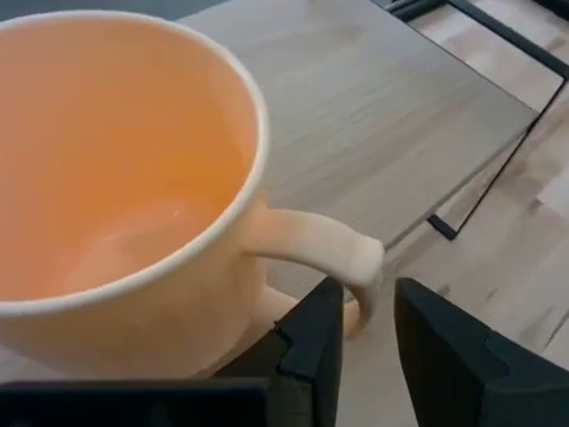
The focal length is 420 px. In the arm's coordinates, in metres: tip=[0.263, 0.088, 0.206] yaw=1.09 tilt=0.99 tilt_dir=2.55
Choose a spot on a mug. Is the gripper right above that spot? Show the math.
Mug: pixel (101, 229)
Where the gripper would land: (370, 294)
Offset right in the image ≈ -0.088 m
Offset up in the image ≈ 0.035 m
Image right, in the arm's axes = (cos(yaw), sin(yaw)) = (cos(1.09), sin(1.09)) = (0.462, 0.887)
Image up, in the arm's axes = (-sin(yaw), cos(yaw)) = (-0.887, 0.462)
Move = offset right × image right + offset up × image up = -0.088 × (0.462, 0.887) + 0.035 × (-0.887, 0.462) = (-0.072, -0.062) m
New position = tip + move = (0.263, 0.088) + (-0.072, -0.062) = (0.191, 0.026) m
Length of the move = √((-0.072)² + (-0.062)²) = 0.095 m
Lined up (within 0.02 m)? 0.095 ≥ 0.02, so no
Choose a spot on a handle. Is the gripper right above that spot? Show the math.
Handle: pixel (300, 237)
Where the gripper would land: (370, 294)
Offset right in the image ≈ -0.020 m
Offset up in the image ≈ 0.005 m
Image right, in the arm's axes = (cos(yaw), sin(yaw)) = (cos(1.09), sin(1.09)) = (0.462, 0.887)
Image up, in the arm's axes = (-sin(yaw), cos(yaw)) = (-0.887, 0.462)
Move = offset right × image right + offset up × image up = -0.020 × (0.462, 0.887) + 0.005 × (-0.887, 0.462) = (-0.014, -0.015) m
New position = tip + move = (0.263, 0.088) + (-0.014, -0.015) = (0.249, 0.073) m
Length of the move = √((-0.014)² + (-0.015)²) = 0.021 m
Lined up (within 0.02 m)? 0.021 ≥ 0.02, so no
